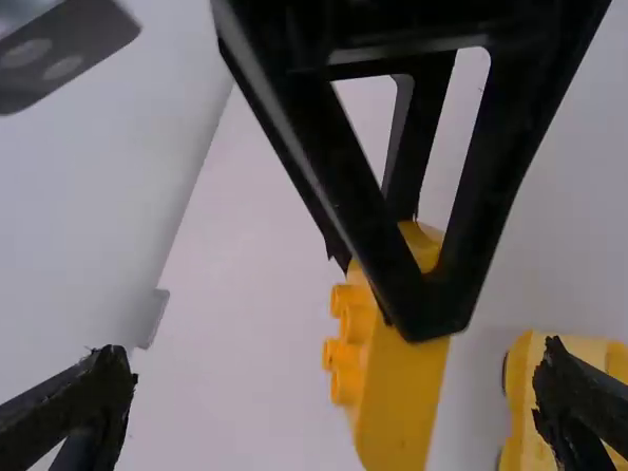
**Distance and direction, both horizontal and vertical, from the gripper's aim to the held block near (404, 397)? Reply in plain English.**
Needs 1.7 centimetres right and 0.7 centimetres down to point at the held block near (404, 397).

